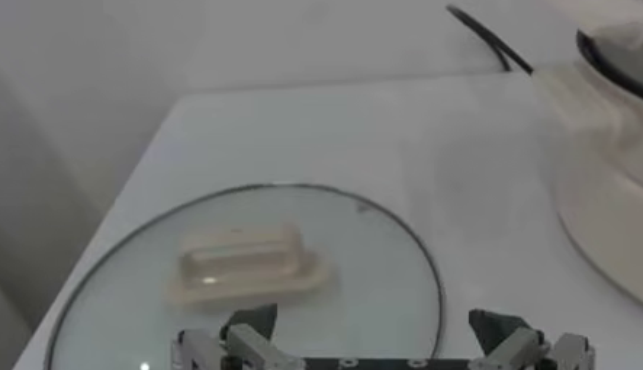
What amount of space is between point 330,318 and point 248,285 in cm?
6.3

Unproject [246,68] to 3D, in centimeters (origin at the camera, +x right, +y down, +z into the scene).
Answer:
(-10.0, -15.5, 65.3)

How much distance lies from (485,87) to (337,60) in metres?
0.198

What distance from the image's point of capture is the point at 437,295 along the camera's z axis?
0.345m

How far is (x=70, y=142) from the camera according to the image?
0.720 meters

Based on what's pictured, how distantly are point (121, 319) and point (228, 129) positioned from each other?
0.285m

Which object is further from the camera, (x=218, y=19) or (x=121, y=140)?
(x=121, y=140)

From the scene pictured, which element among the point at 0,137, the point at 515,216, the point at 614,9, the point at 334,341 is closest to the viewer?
the point at 614,9

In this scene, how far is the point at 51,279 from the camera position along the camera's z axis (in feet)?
2.918

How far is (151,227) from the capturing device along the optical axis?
1.450ft

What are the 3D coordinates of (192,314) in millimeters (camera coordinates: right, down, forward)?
(-94, 95, 353)

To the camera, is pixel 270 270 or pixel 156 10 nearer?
pixel 270 270

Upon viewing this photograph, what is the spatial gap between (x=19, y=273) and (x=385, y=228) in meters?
0.771

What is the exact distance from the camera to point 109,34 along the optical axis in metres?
0.629

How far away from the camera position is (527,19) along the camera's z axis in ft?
1.980

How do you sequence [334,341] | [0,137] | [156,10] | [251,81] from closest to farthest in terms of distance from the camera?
[334,341], [156,10], [251,81], [0,137]

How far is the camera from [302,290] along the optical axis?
1.184ft

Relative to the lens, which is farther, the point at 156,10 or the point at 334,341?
the point at 156,10

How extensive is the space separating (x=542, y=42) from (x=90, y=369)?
622 mm

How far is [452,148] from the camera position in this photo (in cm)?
50.8

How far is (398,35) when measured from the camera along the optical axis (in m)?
0.620

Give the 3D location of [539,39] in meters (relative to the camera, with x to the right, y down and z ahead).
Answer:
(0.288, -0.192, 0.619)

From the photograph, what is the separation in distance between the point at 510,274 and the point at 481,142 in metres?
0.192
